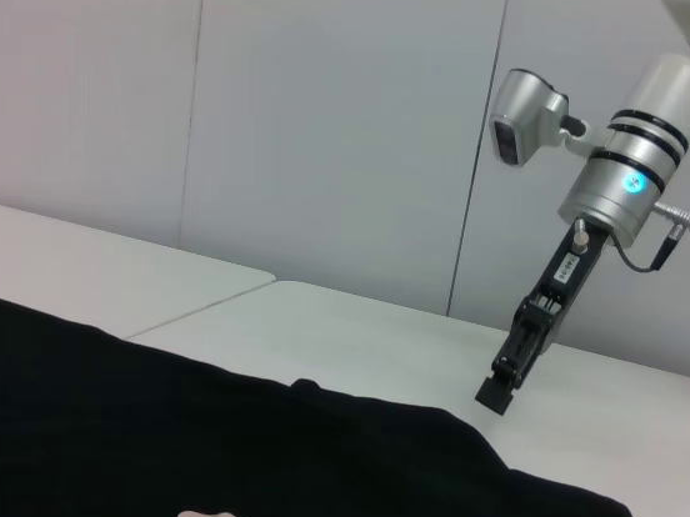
Question: Please tell me the depth of the spot at pixel (94, 393) as seen from the camera.
Answer: 517mm

Question: Determine whether the spot at pixel (401, 246) is located at a distance greater than 490mm from the camera. Write 1 for yes and 0 for no.
Answer: 1

Question: Which one is closer up, the spot at pixel (580, 451) or the spot at pixel (408, 309)?
Answer: The spot at pixel (580, 451)

Question: What is the distance between the spot at pixel (580, 451) and the spot at pixel (264, 417), measured point to point?
Answer: 231mm

Question: What's the camera's distance to the spot at pixel (264, 417)?
Answer: 506mm

